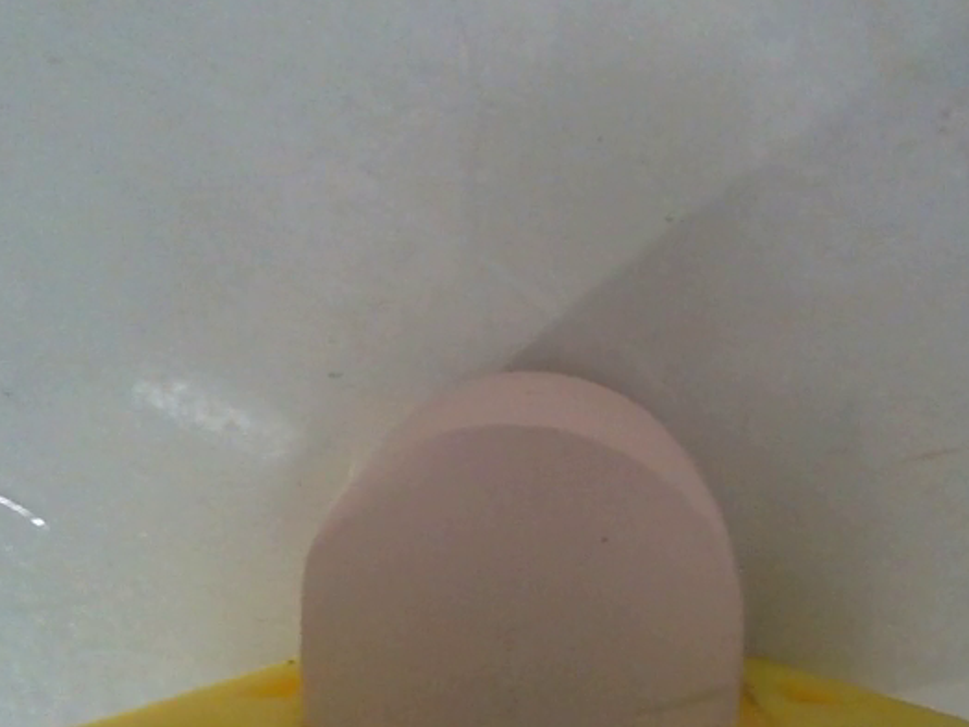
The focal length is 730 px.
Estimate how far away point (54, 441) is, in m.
0.088
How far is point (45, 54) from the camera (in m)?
0.073
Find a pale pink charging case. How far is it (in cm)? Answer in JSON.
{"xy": [524, 611], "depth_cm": 6.5}
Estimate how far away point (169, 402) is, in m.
0.085
